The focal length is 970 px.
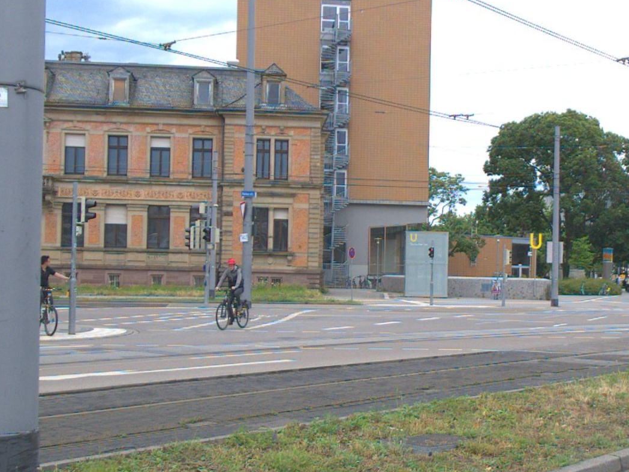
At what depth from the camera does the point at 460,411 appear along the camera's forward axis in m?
9.53

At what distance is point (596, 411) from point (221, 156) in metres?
52.7

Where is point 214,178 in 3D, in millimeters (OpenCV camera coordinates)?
(-6275, -3454, 61104)

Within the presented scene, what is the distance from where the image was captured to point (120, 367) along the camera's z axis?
14679 millimetres

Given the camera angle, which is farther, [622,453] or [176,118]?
[176,118]

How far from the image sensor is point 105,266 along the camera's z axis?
60310mm

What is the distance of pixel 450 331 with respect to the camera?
26.4 meters

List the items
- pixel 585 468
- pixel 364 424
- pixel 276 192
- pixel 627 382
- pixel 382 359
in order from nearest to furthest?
pixel 585 468 → pixel 364 424 → pixel 627 382 → pixel 382 359 → pixel 276 192

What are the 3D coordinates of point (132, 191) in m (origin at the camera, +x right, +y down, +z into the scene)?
(-11.30, -2.61, 60.73)

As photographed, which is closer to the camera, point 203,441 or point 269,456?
point 269,456

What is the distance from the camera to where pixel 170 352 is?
18.0 m

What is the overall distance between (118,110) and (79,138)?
298 centimetres

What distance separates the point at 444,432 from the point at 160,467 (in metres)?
2.56

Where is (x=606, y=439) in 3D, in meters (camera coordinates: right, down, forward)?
(2.44, 1.62, 7.98)

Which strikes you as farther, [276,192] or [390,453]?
[276,192]

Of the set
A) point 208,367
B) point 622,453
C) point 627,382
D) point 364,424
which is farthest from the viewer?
point 208,367

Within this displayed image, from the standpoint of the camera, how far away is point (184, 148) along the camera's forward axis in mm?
61072

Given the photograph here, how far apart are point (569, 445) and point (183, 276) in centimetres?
5387

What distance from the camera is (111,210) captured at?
60882 millimetres

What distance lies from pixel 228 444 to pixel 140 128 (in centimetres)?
5484

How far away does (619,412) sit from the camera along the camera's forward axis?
30.8 feet

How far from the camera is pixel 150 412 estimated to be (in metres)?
9.92

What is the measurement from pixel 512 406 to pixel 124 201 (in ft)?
173
